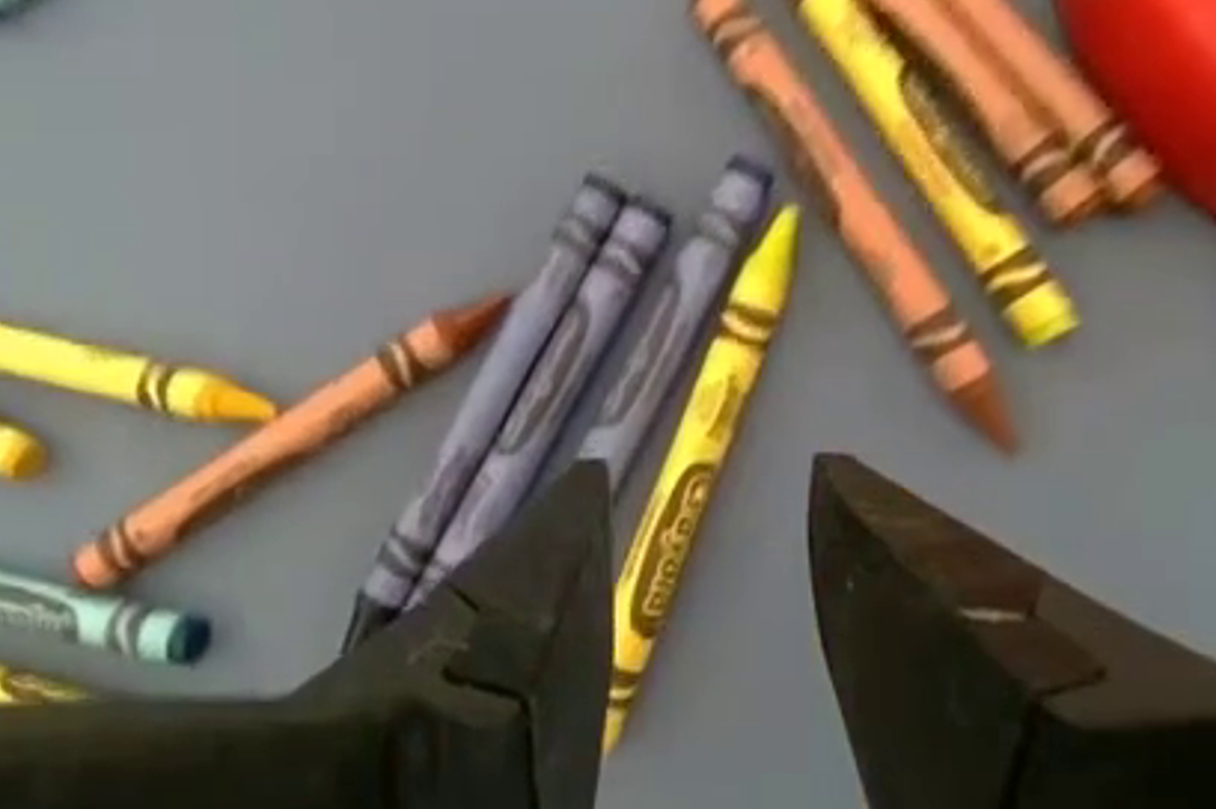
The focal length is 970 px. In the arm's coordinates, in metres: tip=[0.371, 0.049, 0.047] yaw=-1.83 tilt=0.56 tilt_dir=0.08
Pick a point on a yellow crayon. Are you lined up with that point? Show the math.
Yellow crayon: pixel (753, 307)
Spot straight below the gripper: (743, 525)
Error right in the image ≈ 0.002 m
Error up in the image ≈ 0.034 m
Image right, in the arm's axes = (cos(yaw), sin(yaw)) = (cos(-1.83), sin(-1.83)) = (-0.256, -0.967)
Image up, in the arm's axes = (-sin(yaw), cos(yaw)) = (0.967, -0.256)
Move = error right × image right + error up × image up = 0.002 × (-0.256, -0.967) + 0.034 × (0.967, -0.256) = (0.032, -0.011) m
New position = tip + move = (0.371, 0.049) + (0.032, -0.011) = (0.403, 0.038) m
Distance to move = √(0.032² + (-0.011)²) = 0.034 m
Lined up (within 0.02 m)? 0.034 ≥ 0.02, so no
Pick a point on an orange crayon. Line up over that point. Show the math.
Orange crayon: pixel (417, 355)
Spot straight below the gripper: (743, 525)
Error right in the image ≈ -0.054 m
Error up in the image ≈ 0.027 m
Image right, in the arm's axes = (cos(yaw), sin(yaw)) = (cos(-1.83), sin(-1.83)) = (-0.256, -0.967)
Image up, in the arm's axes = (-sin(yaw), cos(yaw)) = (0.967, -0.256)
Move = error right × image right + error up × image up = -0.054 × (-0.256, -0.967) + 0.027 × (0.967, -0.256) = (0.040, 0.045) m
New position = tip + move = (0.371, 0.049) + (0.040, 0.045) = (0.411, 0.094) m
Distance to move = √(0.040² + 0.045²) = 0.060 m
Already lined up (within 0.02 m)? 0.060 ≥ 0.02, so no
